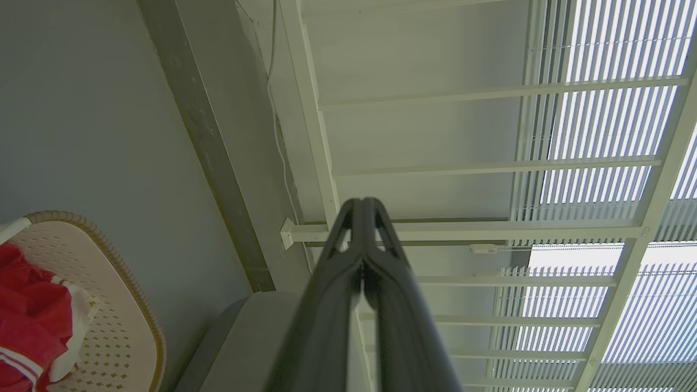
Does the camera see the spot at pixel (695, 188) from a shorter distance than the spot at pixel (60, 169)?
Options: Yes | No
No
Compute the depth of the spot at pixel (536, 206) in camera coordinates.
Options: 161 cm | 30 cm | 92 cm | 53 cm
92 cm
Is it the spot at pixel (539, 294) or the spot at pixel (61, 171) that's closer to the camera?
Options: the spot at pixel (61, 171) | the spot at pixel (539, 294)
the spot at pixel (61, 171)
Please give distance of the spot at pixel (539, 294) from the spot at pixel (552, 335).
Options: 20 cm | 141 cm | 38 cm | 73 cm
20 cm
If I'm looking through this camera, how far away is the spot at pixel (248, 343)?
Options: 62 cm | 30 cm | 131 cm
62 cm
